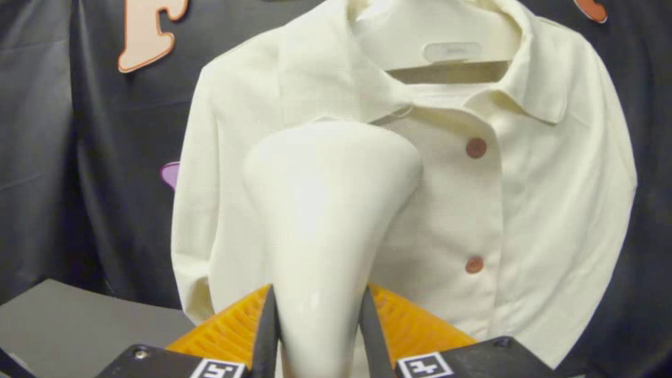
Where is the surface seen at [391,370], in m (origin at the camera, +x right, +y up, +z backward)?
(0.017, -0.061, -0.070)

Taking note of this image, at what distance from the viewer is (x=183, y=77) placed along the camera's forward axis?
1.523ft

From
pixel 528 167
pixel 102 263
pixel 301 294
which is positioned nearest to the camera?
pixel 301 294

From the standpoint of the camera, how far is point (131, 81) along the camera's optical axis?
0.464 m

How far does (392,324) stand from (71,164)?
28.31 inches

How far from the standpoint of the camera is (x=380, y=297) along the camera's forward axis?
4.91 inches

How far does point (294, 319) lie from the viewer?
0.118m

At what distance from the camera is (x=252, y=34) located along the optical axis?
17.60 inches

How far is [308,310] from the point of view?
0.117 m

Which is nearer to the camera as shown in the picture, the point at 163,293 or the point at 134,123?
the point at 134,123

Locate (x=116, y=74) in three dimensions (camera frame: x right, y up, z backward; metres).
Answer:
(-0.464, 0.267, -0.456)

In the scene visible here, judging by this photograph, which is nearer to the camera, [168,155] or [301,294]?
[301,294]

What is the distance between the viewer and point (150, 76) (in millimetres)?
462

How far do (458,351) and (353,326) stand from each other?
60 millimetres

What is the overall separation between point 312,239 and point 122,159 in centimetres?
58.9

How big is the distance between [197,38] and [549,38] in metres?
0.555

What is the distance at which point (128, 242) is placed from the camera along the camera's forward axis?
1.823 ft

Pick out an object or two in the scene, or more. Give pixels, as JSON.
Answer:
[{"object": "garment steamer", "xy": [325, 205]}, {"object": "grey worktop", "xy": [71, 333]}, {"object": "cream shirt", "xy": [534, 187]}, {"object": "white hanger", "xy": [429, 37]}]
